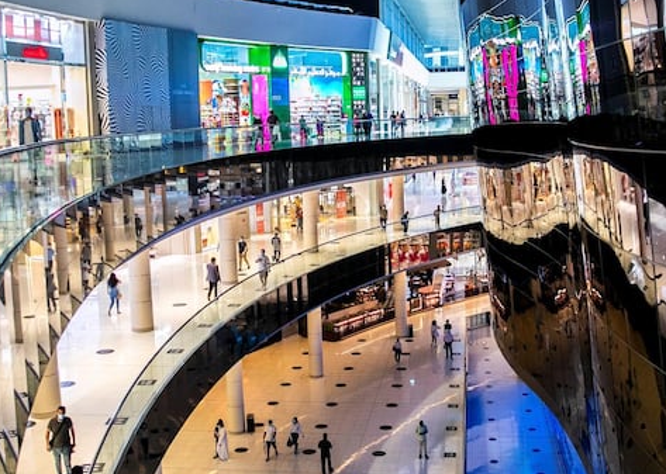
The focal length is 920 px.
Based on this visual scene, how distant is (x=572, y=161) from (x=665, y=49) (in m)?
4.17

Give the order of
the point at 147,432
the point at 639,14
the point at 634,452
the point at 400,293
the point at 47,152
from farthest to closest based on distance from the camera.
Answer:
1. the point at 400,293
2. the point at 147,432
3. the point at 47,152
4. the point at 634,452
5. the point at 639,14

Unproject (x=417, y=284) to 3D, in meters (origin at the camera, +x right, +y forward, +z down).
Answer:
(3.90, 42.59, 2.20)

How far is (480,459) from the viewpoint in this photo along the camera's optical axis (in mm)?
23565

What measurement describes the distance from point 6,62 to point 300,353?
16115 mm

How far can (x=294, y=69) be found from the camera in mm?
39678

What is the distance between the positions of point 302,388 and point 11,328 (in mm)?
21241

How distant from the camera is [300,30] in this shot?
3777 centimetres

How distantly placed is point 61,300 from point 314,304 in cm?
1474

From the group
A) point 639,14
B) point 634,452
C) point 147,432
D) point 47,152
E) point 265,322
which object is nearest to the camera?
point 639,14

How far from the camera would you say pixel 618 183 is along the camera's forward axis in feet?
22.9

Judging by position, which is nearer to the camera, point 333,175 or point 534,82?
point 534,82

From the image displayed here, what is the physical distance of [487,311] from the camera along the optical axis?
40.2 metres

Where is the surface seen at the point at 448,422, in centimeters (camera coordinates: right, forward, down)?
(314, 2526, 504)

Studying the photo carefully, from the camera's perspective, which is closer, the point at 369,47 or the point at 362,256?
the point at 362,256

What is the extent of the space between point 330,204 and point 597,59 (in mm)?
37876

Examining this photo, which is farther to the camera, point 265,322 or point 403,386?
point 403,386

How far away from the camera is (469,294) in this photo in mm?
45128

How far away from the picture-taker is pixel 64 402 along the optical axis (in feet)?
58.8

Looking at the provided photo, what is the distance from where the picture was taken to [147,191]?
17718 mm

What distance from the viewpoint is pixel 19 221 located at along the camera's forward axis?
892cm

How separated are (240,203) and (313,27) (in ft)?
54.0

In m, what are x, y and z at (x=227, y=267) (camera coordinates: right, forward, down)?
(-3.43, 30.06, 1.00)
